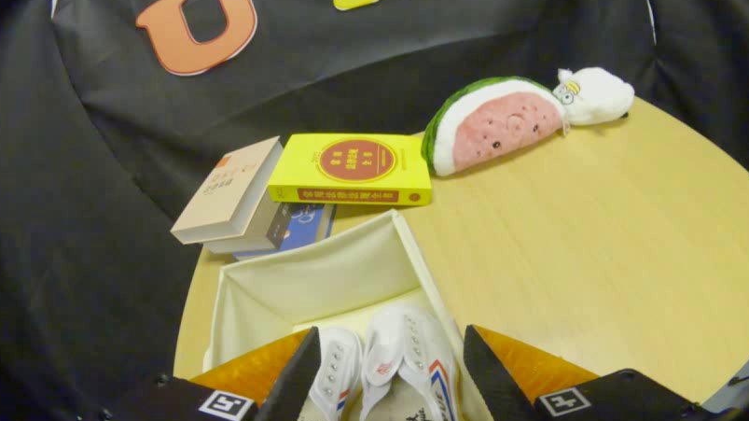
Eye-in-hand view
> Is the storage box at (320,285) supposed to come closer to the camera or go farther from the camera to get to the watermelon plush at (498,117)? Answer in JSON.
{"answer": "farther"}
> From the camera's view, compared with the small white plush at (594,93), is the storage box at (320,285) right or left? Answer in JSON.
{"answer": "left"}
> In this photo, with respect to the watermelon plush at (498,117), does the storage box at (320,285) appear left or right? Answer in JSON.
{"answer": "left"}
> Which side of the image would the yellow book at (337,168) move toward on its way to the watermelon plush at (498,117), the left or the right? Answer in JSON.
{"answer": "right"}
> Thinking about the storage box at (320,285), would the yellow book at (337,168) need to go farther away from the camera or closer to the camera to end up in the same spot? Answer in JSON.
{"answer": "closer"}
> In the picture, does the path from the watermelon plush at (498,117) to the storage box at (320,285) go down or up? Answer in JSON.
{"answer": "down"}
> The small white plush at (594,93) is where the storage box at (320,285) needs to go. Does it have to move closer to the camera or farther from the camera? Answer in JSON.
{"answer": "farther"}
> To get to the storage box at (320,285), what vertical direction in the photo does the yellow book at (337,168) need to move in? Answer in JSON.
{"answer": "down"}
